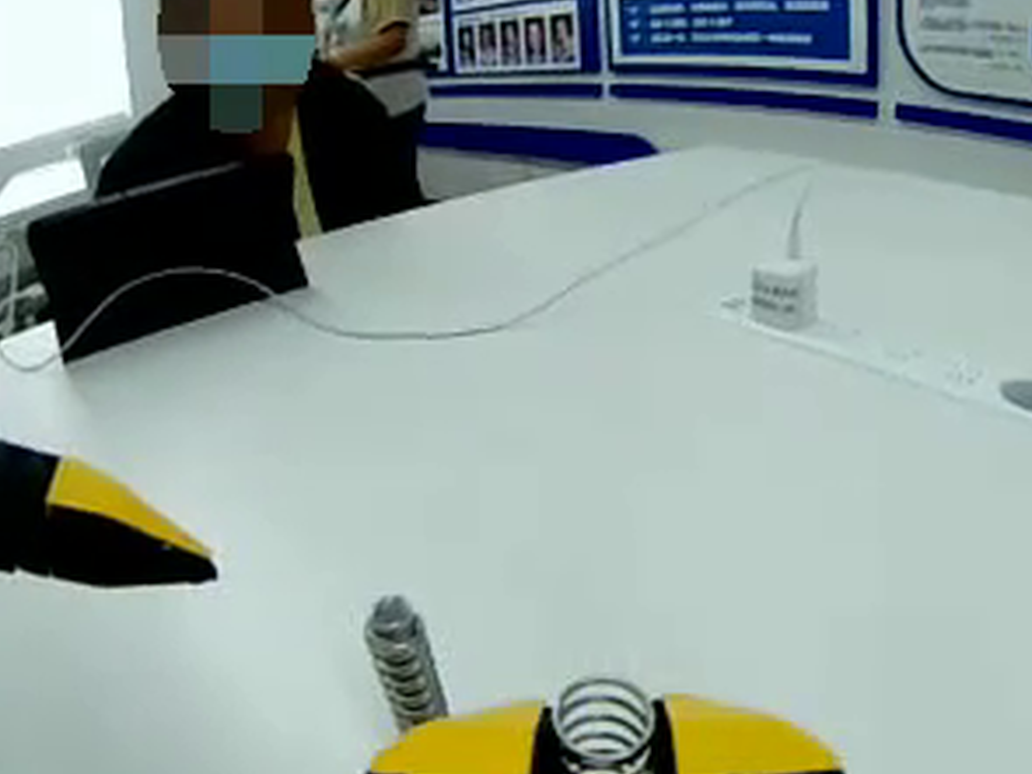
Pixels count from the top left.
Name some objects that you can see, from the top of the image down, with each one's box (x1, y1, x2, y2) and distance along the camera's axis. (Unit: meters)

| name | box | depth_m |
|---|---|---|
| black laptop | [28, 154, 308, 361] | 0.488 |
| white power adapter | [752, 186, 819, 329] | 0.446 |

